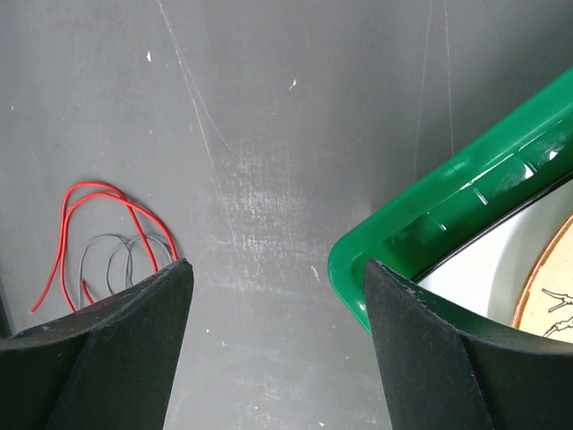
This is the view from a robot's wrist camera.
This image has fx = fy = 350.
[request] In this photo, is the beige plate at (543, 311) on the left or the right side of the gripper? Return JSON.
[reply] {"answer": "right"}
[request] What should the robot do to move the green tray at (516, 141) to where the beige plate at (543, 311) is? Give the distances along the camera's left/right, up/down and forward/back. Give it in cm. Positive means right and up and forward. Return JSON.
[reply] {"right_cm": 3.7, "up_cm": -7.0, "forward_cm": 3.6}
